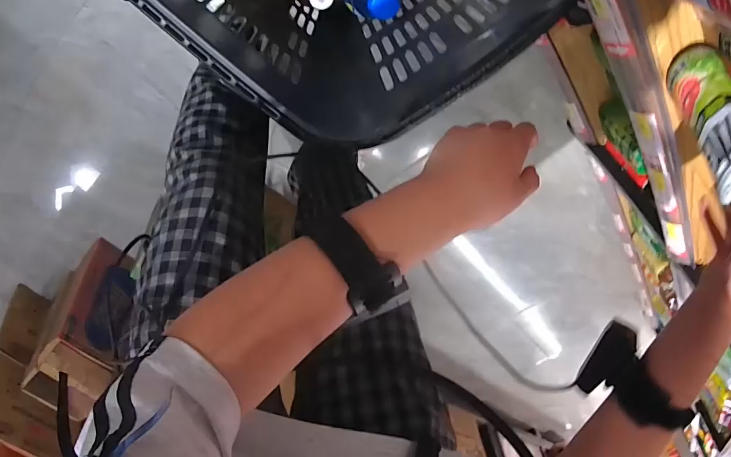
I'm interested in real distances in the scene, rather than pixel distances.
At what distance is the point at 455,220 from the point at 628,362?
0.683 feet

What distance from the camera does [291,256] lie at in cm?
24.8

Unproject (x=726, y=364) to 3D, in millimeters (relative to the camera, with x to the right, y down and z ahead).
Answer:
(751, 295, 663)

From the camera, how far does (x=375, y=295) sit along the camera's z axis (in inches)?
10.20

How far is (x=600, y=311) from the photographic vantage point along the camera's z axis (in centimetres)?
152.8

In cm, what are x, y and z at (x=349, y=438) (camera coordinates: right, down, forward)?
(-1.9, 18.2, 35.3)

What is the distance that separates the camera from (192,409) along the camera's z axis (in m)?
0.194

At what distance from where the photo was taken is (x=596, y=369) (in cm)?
32.1

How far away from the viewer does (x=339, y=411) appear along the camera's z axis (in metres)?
0.428

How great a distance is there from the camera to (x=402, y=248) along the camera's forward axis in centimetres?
25.3

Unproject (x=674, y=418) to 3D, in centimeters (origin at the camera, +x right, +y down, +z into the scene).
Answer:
(24.5, 15.8, 26.7)

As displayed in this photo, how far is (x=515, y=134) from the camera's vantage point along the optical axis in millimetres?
305

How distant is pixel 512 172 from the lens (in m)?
0.292
